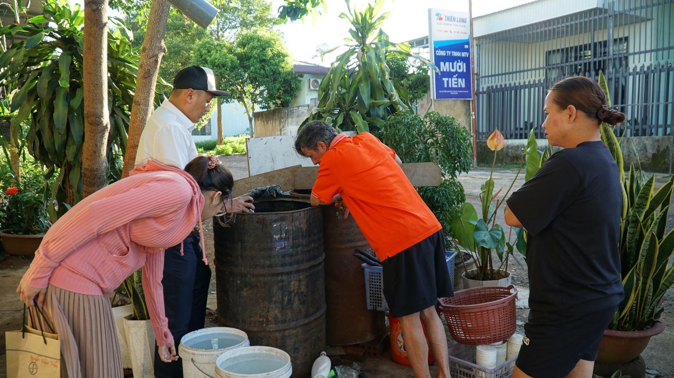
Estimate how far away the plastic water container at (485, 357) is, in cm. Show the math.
Edges: (486, 345), (486, 368)
Real size ≈ 13.7 cm
Size in pixels = 368 − 345 = 23 px
Focal length ≈ 500 px
Depth = focal length × real size / size in pixels = 500 × 13.7 / 23 = 297.8 cm
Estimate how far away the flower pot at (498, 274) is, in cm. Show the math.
Edges: (462, 279), (511, 277)
Real size ≈ 39.3 cm
Size in pixels = √((511 − 462)² + (279 − 277)²) = 49 px
Depth = focal length × real size / size in pixels = 500 × 39.3 / 49 = 401.0 cm
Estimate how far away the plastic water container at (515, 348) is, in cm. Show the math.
Edges: (514, 333), (511, 359)
Real size ≈ 16.2 cm
Size in pixels = √((514 − 511)² + (359 − 333)²) = 26 px
Depth = focal length × real size / size in pixels = 500 × 16.2 / 26 = 311.5 cm
